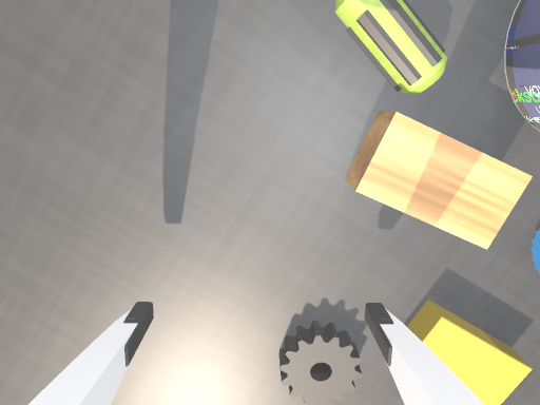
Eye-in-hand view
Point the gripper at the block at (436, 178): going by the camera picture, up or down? up
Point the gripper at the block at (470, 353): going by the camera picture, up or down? down
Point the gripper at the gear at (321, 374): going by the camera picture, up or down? down
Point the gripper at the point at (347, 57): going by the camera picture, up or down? up
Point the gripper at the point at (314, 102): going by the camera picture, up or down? up
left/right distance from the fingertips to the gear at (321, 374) 0.027 m to the right
